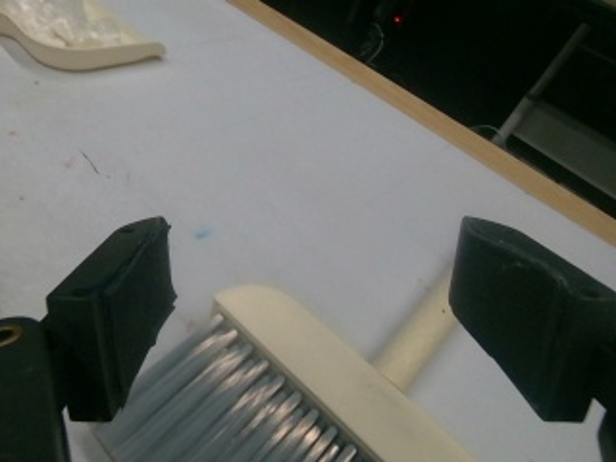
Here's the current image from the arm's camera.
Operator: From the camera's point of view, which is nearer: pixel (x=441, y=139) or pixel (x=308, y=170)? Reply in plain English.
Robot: That's pixel (x=308, y=170).
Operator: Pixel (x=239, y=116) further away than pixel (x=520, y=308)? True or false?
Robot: true
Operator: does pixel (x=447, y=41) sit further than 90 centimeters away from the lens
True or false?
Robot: true
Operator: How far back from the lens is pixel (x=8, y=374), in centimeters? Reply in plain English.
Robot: Its depth is about 5.4 centimeters.
